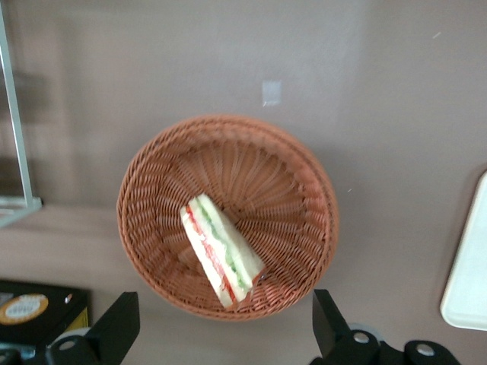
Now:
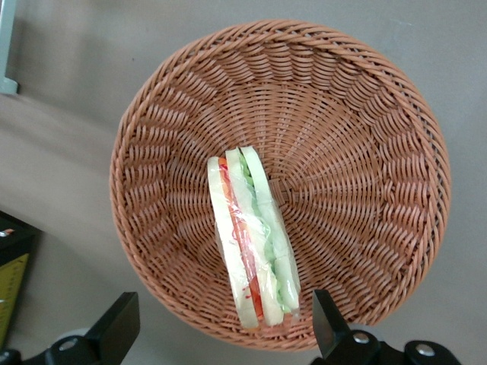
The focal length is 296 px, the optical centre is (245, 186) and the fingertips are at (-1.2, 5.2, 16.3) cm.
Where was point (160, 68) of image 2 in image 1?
[128, 168]
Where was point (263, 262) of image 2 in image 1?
[226, 266]
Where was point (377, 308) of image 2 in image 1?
[307, 281]
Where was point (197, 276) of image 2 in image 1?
[201, 285]
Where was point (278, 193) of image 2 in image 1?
[232, 216]
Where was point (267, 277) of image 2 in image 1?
[231, 275]
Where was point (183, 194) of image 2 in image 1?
[173, 235]
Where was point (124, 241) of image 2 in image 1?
[145, 279]
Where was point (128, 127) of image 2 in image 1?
[122, 209]
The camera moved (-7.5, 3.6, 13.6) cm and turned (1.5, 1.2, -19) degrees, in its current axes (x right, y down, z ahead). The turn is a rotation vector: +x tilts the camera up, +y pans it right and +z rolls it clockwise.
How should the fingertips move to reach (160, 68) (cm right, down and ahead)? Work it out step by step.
Same point in image 1: (128, 168)
Lens distortion: small
Without the rotation = (128, 168) rotated by (-1.5, -1.2, 19) degrees = (132, 137)
Disparity in y = 137 - 68 = 69 px
Pixels from centre = 137 - 186 = -49 px
Depth = (focal length * move down - pixels from centre * move ahead) / disparity = (296 * 3.6 - (-49) * 13.6) / 69 = (1065.6 - (-666.4)) / 69 = 1732 / 69 = 25.1 cm
Right of the camera ≈ -7.3 cm
Down from the camera ≈ -10.2 cm
Offset = (right, down, depth) - fingertips = (-7.3, -10.2, 25.1) - (-1.2, 5.2, 16.3) = (-6.1, -15.4, 8.8) cm
Between the fingers? no
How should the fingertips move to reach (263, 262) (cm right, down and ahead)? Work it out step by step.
Same point in image 1: (226, 266)
Lens distortion: small
Without the rotation = (226, 266) rotated by (-1.5, -1.2, 19) degrees = (193, 263)
Disparity in x = 193 - 263 = -70 px
Pixels from centre = 193 - 245 = -52 px
Depth = (focal length * move right - pixels from centre * move ahead) / disparity = (296 * (-7.5) - (-52) * 13.6) / (-70) = (-2220 - (-707.2)) / (-70) = -1512.8 / (-70) = 21.6 cm
Right of the camera = (x - centre x) * depth / focal length = (263 - 245) * 21.6 / 296 = 1.3 cm
Down from the camera = (y - centre y) * depth / focal length = (262 - 186) * 21.6 / 296 = 5.5 cm
Offset = (right, down, depth) - fingertips = (1.3, 5.5, 21.6) - (-1.2, 5.2, 16.3) = (2.5, 0.3, 5.3) cm
Between the fingers? no
